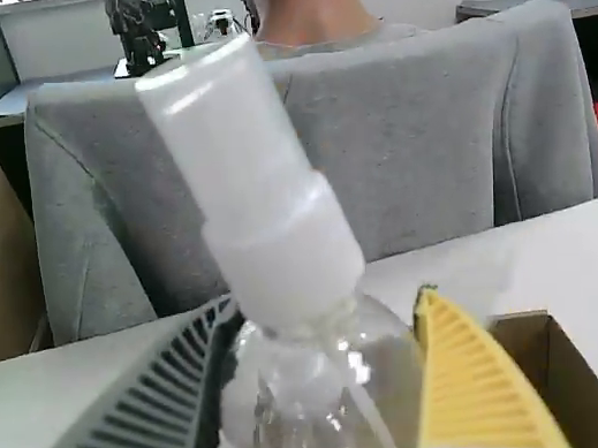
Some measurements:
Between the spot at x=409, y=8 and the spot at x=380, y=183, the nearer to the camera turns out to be the spot at x=380, y=183.
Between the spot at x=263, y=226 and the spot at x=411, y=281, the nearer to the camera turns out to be the spot at x=263, y=226.
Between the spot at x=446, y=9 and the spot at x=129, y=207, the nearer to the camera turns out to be the spot at x=129, y=207.
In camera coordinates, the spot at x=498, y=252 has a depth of 465 mm.
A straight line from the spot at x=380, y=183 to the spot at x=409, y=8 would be 2036 mm long.
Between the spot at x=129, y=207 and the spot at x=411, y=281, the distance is 252 mm.
